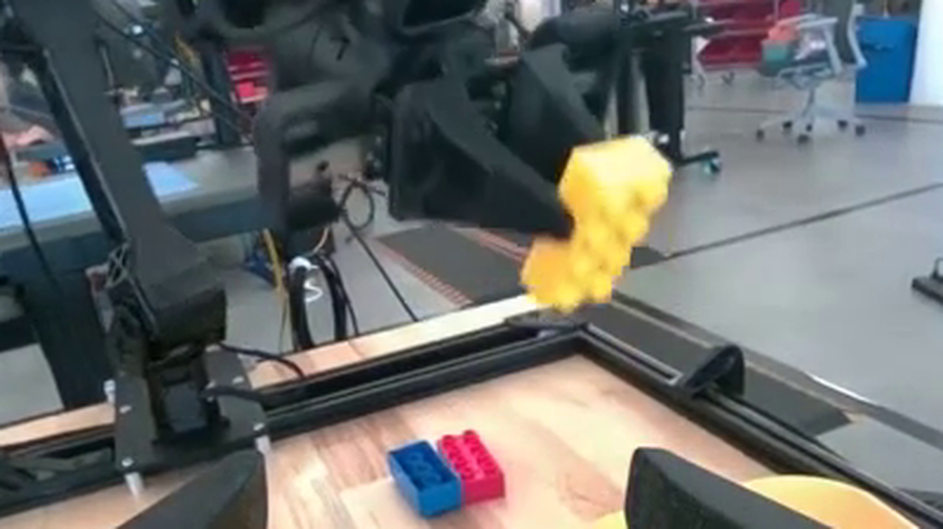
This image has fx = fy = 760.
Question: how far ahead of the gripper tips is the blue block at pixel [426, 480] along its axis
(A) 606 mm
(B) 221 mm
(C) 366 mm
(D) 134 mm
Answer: C

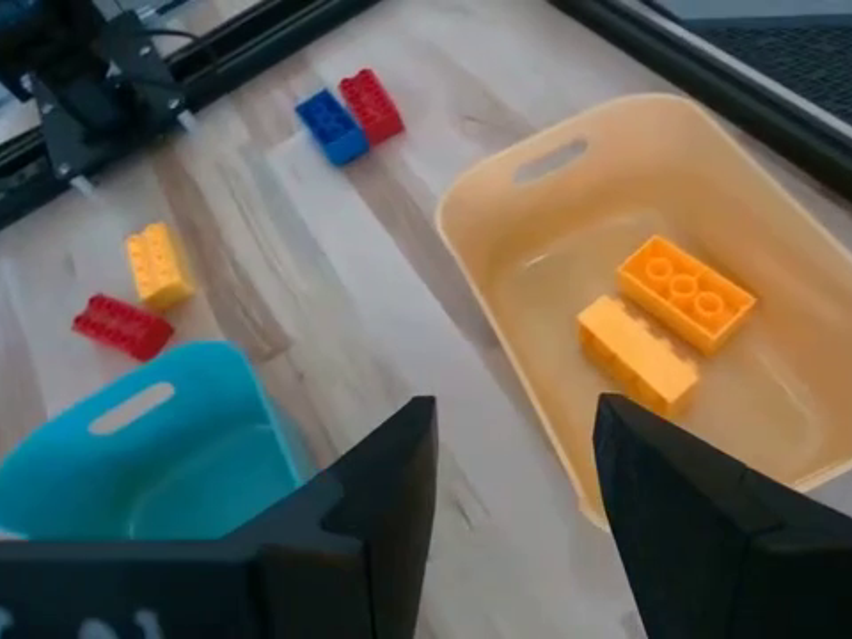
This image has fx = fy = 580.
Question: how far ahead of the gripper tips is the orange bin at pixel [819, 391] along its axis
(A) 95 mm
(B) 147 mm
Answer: B

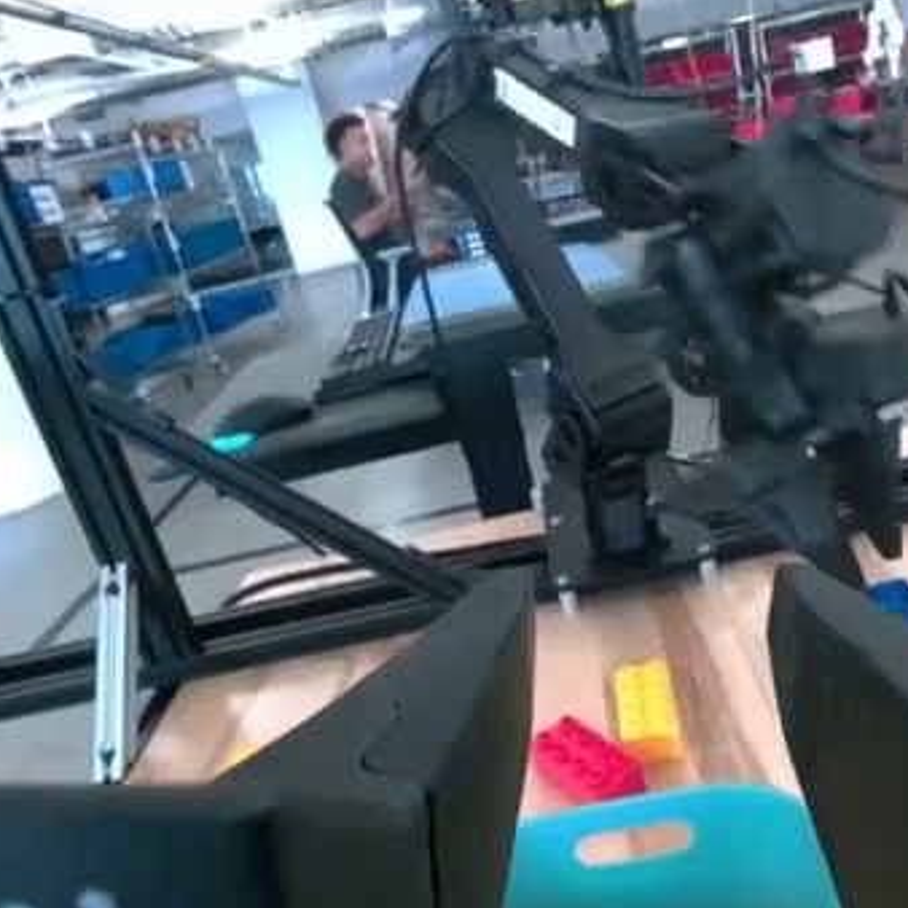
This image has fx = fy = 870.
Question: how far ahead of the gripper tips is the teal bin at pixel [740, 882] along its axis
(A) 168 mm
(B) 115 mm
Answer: A

